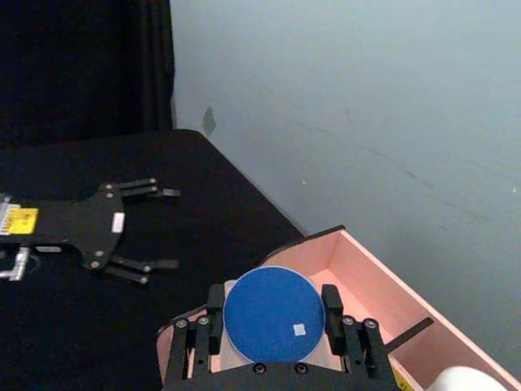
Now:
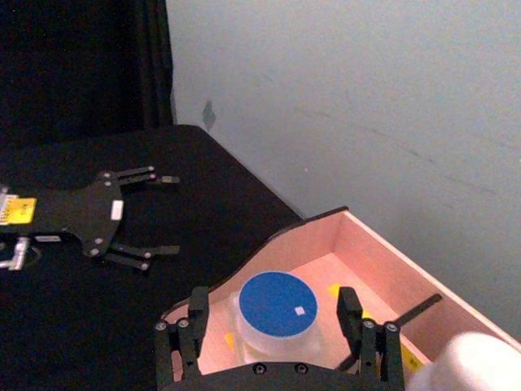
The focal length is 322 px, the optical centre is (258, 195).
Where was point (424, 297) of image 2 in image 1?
[417, 320]
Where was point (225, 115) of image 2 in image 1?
[226, 122]
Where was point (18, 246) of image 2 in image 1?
[19, 256]
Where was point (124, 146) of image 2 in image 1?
[123, 149]
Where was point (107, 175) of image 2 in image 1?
[108, 187]
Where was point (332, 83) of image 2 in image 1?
[333, 101]
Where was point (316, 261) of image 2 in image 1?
[311, 278]
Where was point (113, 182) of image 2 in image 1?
[115, 193]
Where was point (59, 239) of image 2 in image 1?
[59, 250]
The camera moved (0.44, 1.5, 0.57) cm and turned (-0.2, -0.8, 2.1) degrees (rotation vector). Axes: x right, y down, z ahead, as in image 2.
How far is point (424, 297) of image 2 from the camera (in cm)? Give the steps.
Same point in image 1: (417, 320)
Lens distortion: small
With the camera's turn undone = (417, 320) rotated by (0.2, 0.8, -2.1) degrees = (427, 314)
Shift in y = 314 - 297 = 17 px
Pixels from centre = 314 - 195 = 119 px
Depth = (focal length * move down - pixels from centre * move ahead) / shift = (322 * 1.5 - 119 * 0.57) / 17 = (483 - 67.83) / 17 = 415.17 / 17 = 24.4 cm
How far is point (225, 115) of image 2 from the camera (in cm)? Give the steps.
Same point in image 1: (226, 122)
Lens distortion: small
With the camera's turn undone = (226, 122) rotated by (0.2, 0.8, -2.1) degrees = (228, 122)
Shift in y = 122 - 115 = 7 px, too small to triangulate
Estimated depth ~ 66.4 cm
